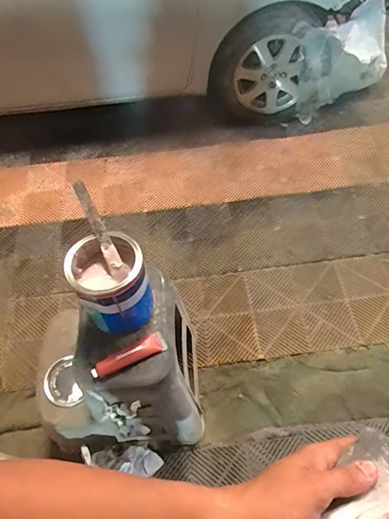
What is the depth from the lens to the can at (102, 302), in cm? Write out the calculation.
Edge pixels: (111, 231), (111, 333)
Actual size across the view ≈ 23.6 cm
Size in the image = 333 - 231 = 102 px
Focal length ≈ 400 px
Depth = focal length · actual size / size in the image = 400 · 23.6 / 102 = 92.5 cm
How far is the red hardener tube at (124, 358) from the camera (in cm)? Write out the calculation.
Edge pixels: (91, 372), (163, 339)
Actual size across the view ≈ 18.8 cm
Size in the image = √((163 - 91)² + (372 - 339)²) = 79 px
Depth = focal length · actual size / size in the image = 400 · 18.8 / 79 = 95.2 cm
